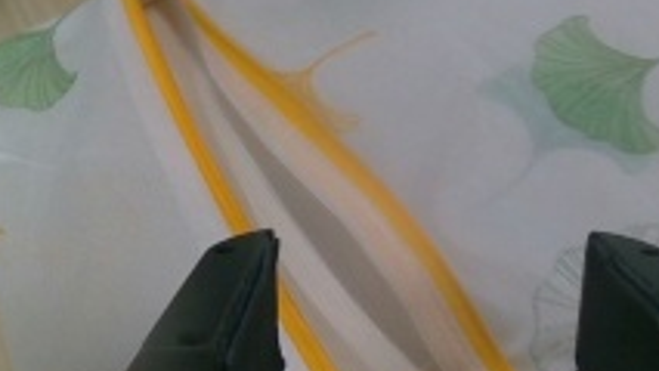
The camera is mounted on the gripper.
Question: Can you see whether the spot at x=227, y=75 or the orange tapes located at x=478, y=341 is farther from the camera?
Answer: My answer is the spot at x=227, y=75.

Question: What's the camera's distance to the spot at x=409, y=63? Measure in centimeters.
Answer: It's about 22.4 centimeters away.

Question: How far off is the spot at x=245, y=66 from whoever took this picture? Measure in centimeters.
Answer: 22.8 centimeters.

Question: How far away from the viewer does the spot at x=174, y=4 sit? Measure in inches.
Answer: Its depth is about 10.1 inches.

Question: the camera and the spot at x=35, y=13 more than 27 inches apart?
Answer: no

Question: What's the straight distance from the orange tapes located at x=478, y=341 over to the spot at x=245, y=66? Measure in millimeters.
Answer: The distance is about 121 millimeters.

